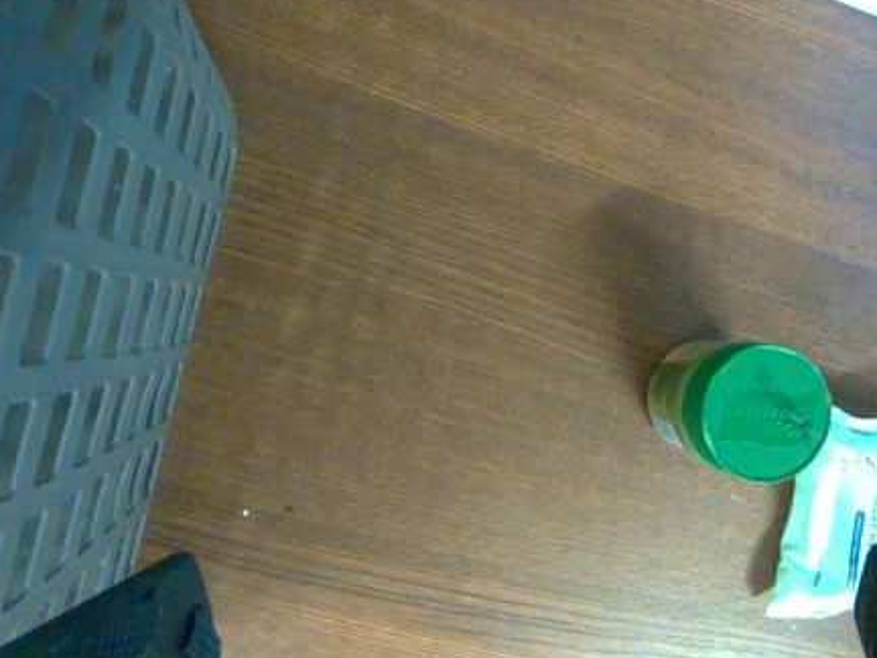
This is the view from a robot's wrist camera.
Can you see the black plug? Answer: No.
Find the dark basket and give the pixel. Answer: <27, 291>
